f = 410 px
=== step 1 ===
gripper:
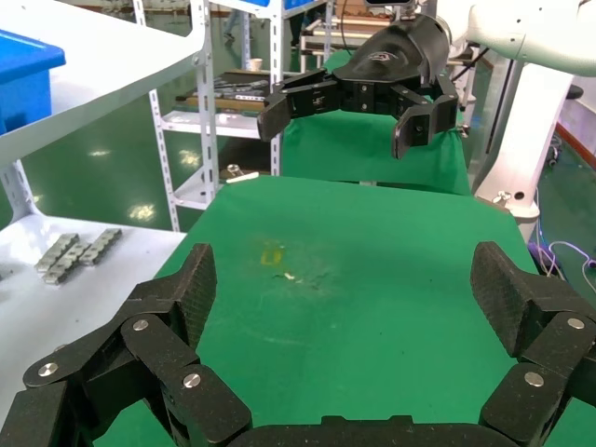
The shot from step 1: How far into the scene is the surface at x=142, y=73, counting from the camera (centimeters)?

About 52.0 centimeters from the camera.

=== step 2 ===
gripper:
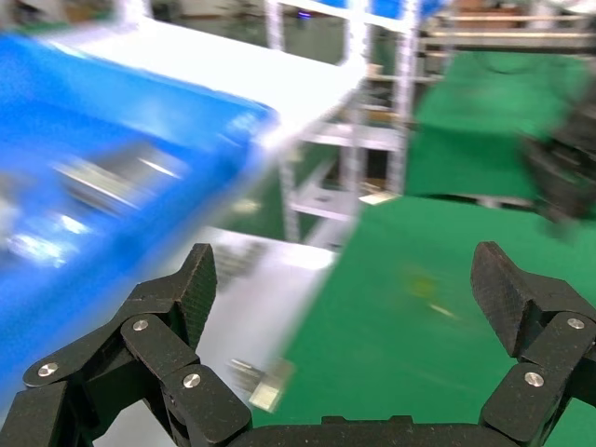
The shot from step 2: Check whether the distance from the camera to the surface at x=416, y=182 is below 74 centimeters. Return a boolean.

false

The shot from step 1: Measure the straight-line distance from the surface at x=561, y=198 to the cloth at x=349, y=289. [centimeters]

Best guess: 260.3 centimeters.

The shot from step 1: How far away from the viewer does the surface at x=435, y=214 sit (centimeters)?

Close to 75.4 centimeters.

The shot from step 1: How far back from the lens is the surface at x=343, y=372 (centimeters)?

Approximately 46.7 centimeters.

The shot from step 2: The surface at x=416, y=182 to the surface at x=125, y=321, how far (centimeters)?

Somewhere around 128.7 centimeters.

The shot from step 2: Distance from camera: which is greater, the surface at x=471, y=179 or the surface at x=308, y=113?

Farther: the surface at x=471, y=179

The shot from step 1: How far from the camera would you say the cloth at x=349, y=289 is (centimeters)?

It's roughly 58.2 centimeters from the lens.

